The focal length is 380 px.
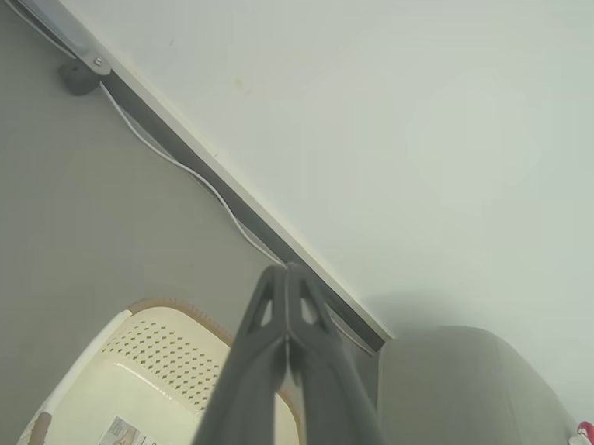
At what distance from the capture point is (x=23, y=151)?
54.8 cm

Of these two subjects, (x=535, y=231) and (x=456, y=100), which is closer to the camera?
(x=456, y=100)

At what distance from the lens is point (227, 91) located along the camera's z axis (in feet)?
2.232

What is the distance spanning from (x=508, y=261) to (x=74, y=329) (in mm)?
759

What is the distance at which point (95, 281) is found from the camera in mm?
532

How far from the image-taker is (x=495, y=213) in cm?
69.0

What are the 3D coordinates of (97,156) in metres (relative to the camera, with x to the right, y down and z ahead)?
(-0.333, -0.110, 0.638)

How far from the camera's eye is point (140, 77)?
0.703 m

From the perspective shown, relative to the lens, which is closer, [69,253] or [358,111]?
[69,253]

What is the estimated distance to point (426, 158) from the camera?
664 mm

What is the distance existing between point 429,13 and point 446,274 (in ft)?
1.621

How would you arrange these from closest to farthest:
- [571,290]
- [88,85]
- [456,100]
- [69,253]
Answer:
[69,253], [456,100], [88,85], [571,290]

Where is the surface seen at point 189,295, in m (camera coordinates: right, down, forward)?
(-0.181, 0.124, 0.636)

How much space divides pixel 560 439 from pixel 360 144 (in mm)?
578

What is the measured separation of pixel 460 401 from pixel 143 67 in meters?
0.788

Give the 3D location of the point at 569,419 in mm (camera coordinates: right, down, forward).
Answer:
(486, 351, 635)

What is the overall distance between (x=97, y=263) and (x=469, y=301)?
73.9cm

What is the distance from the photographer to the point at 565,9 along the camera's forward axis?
0.499 metres

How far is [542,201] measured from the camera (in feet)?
2.147

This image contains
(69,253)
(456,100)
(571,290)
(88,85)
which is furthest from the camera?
(571,290)

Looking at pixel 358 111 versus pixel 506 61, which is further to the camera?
pixel 358 111

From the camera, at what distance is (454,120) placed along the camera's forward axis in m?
0.616

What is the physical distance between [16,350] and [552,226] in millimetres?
839
